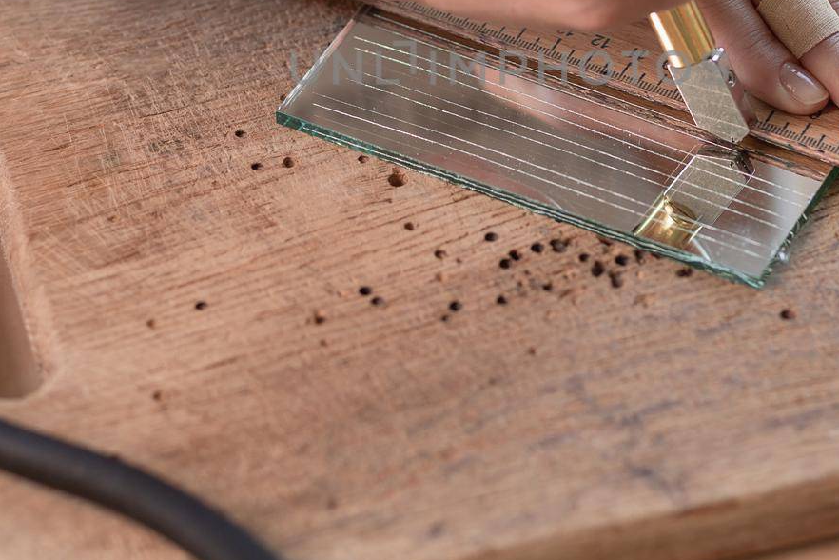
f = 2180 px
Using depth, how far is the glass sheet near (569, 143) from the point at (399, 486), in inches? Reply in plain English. Roughly 4.9 inches in a straight line.
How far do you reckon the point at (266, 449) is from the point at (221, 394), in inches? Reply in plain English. Close to 0.8 inches.
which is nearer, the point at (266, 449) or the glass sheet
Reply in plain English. The point at (266, 449) is nearer the lens.
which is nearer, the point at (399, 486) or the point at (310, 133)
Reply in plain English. The point at (399, 486) is in front.
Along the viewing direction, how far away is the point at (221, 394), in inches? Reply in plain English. Roughly 20.3 inches from the viewpoint.
